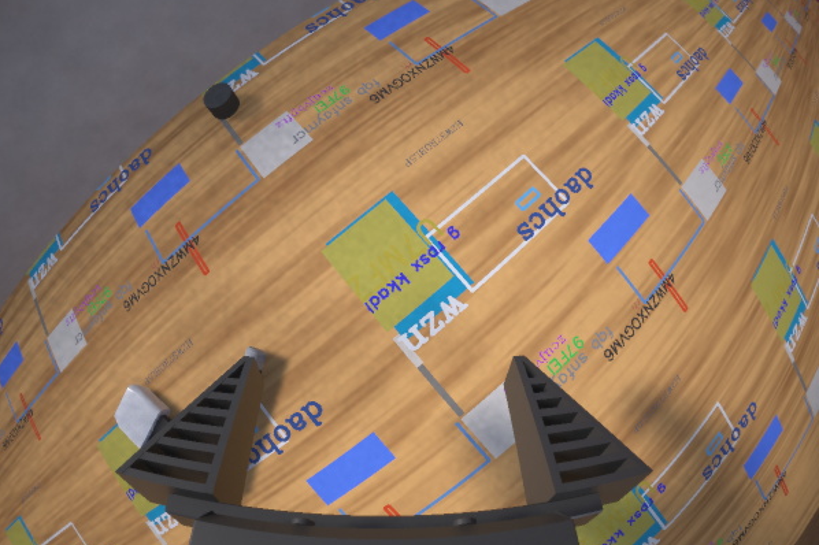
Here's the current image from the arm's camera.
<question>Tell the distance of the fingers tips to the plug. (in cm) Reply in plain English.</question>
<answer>It's 13.5 centimeters.</answer>
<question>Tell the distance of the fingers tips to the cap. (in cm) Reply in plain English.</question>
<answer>It's 17.1 centimeters.</answer>
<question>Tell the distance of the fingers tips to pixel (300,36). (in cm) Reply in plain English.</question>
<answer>It's 20.8 centimeters.</answer>
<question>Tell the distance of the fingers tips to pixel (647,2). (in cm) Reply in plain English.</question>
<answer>It's 32.7 centimeters.</answer>
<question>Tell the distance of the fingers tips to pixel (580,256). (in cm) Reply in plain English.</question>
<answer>It's 11.8 centimeters.</answer>
